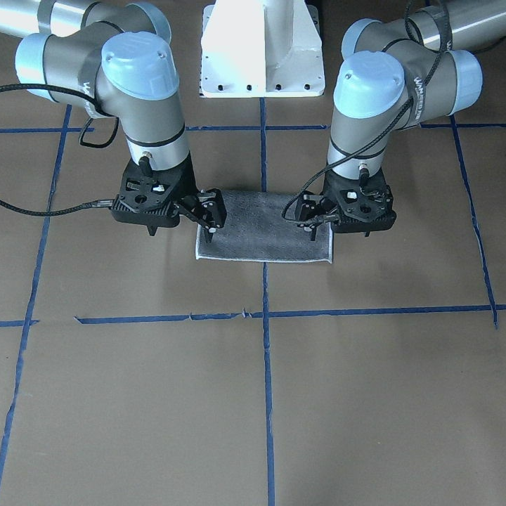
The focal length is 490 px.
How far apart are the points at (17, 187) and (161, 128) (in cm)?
50.7
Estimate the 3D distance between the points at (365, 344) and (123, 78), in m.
0.542
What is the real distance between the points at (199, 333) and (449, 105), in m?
0.521
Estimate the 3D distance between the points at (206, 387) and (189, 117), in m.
0.552
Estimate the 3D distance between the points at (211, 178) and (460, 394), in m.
0.594
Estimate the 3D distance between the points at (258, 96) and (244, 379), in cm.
58.7
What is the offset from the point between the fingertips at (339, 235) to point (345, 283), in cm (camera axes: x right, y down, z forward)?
1.5, 8.4, 4.4
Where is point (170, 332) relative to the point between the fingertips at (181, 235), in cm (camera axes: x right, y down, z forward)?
-2.7, 16.2, 3.4
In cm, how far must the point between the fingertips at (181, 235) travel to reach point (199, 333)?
16.9
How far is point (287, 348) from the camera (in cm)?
81.2
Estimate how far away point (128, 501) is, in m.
0.711
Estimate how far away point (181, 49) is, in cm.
107.1
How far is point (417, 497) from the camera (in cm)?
72.9
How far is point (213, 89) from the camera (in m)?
1.016
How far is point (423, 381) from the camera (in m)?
0.799
